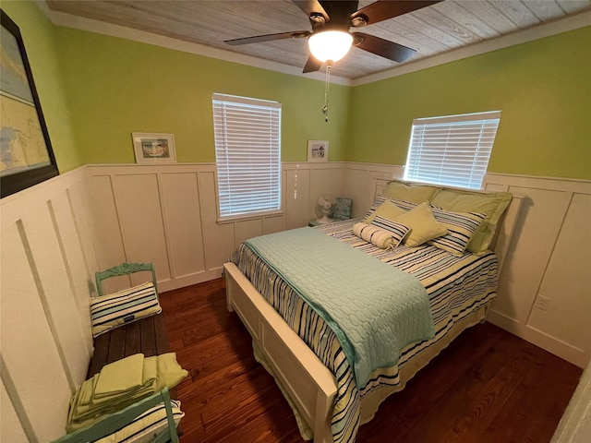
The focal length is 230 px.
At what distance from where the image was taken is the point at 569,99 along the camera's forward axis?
1660 millimetres

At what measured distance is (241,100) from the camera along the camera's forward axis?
249 cm

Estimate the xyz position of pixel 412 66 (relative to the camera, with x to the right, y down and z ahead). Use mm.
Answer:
(1254, -1661, 2502)

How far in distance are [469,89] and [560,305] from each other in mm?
1967

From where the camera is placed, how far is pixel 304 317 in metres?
1.34

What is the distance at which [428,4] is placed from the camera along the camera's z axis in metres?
1.00

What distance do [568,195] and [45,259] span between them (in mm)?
3131

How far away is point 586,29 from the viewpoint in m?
1.54

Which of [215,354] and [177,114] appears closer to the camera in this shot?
[215,354]

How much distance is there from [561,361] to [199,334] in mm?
2906

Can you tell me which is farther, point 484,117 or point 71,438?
point 484,117

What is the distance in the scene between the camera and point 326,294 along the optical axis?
133 centimetres

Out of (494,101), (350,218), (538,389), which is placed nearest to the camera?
(538,389)

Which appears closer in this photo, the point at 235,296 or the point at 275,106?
the point at 235,296

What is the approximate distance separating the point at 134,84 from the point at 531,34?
3173 mm

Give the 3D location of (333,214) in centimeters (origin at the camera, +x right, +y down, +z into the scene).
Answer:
(57, -10, 345)

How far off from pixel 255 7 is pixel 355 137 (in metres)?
2.09

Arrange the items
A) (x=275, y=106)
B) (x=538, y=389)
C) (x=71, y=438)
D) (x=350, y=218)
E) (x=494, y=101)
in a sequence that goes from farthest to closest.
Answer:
(x=350, y=218) → (x=275, y=106) → (x=494, y=101) → (x=538, y=389) → (x=71, y=438)

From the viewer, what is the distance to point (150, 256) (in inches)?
94.6

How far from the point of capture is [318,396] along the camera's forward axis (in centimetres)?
113

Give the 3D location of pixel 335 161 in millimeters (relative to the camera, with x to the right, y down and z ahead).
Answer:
(587, -870, 3402)

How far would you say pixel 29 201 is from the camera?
852 mm

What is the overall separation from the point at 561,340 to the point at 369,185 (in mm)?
2230
